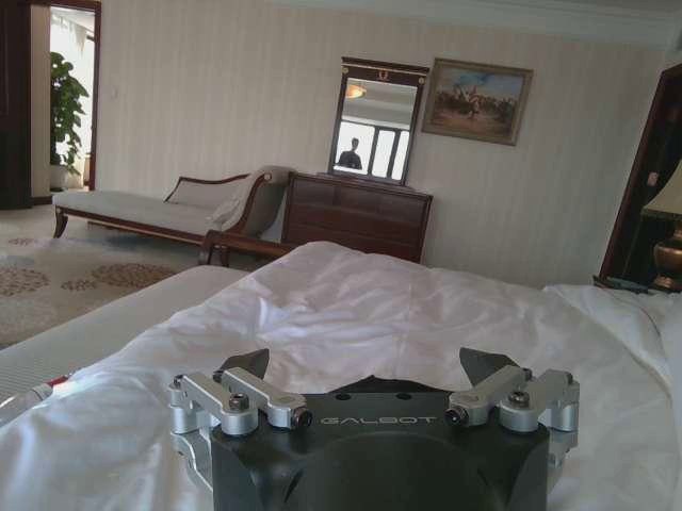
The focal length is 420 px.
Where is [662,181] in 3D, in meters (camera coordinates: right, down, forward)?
(2.438, -0.614, 3.160)

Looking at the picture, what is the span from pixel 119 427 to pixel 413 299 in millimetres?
901

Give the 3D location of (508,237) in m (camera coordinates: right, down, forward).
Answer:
(1.437, -0.207, 3.598)

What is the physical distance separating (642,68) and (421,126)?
5.617 ft

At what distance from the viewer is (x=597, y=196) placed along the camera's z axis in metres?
3.42

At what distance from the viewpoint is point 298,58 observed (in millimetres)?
3562

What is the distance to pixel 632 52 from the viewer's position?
3196mm

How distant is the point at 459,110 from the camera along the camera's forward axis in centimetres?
345.4

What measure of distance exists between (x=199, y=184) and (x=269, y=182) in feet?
3.40

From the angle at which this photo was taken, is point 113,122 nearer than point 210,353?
No

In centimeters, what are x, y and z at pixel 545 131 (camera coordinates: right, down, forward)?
(165.7, -106.6, 339.4)

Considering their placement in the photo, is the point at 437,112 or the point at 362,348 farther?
the point at 437,112

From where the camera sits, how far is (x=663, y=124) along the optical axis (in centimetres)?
309.2

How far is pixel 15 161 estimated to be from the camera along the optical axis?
402.8cm

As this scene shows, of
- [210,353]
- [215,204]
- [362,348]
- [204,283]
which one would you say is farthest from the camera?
[215,204]

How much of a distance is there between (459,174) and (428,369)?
3014mm

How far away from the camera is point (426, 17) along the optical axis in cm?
336.0

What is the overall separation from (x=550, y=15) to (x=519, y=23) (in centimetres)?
23.1

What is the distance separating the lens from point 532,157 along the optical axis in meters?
3.45

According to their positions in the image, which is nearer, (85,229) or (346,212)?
(346,212)

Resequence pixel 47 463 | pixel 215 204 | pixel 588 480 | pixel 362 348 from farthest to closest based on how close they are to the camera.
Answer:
pixel 215 204
pixel 362 348
pixel 588 480
pixel 47 463

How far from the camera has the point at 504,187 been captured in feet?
11.56

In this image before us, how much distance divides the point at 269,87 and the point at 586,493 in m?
3.72
